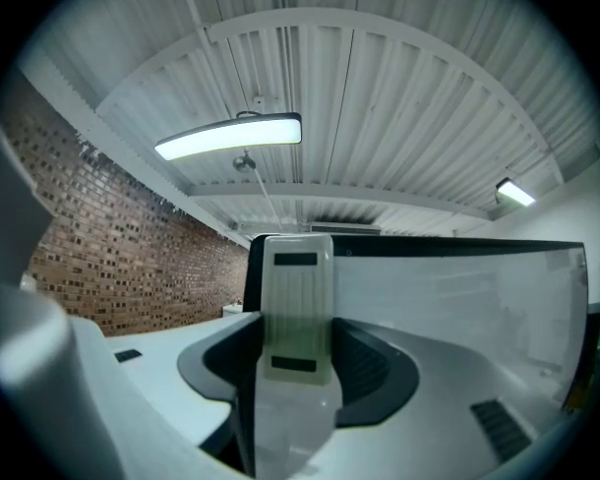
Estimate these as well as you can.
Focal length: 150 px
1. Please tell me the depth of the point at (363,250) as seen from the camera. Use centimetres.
13.2
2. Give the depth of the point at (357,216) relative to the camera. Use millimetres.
2922
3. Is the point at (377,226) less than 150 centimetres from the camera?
nope
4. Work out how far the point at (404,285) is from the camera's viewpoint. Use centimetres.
11.2
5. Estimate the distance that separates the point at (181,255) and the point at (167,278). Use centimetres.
42.8
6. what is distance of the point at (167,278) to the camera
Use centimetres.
166.3
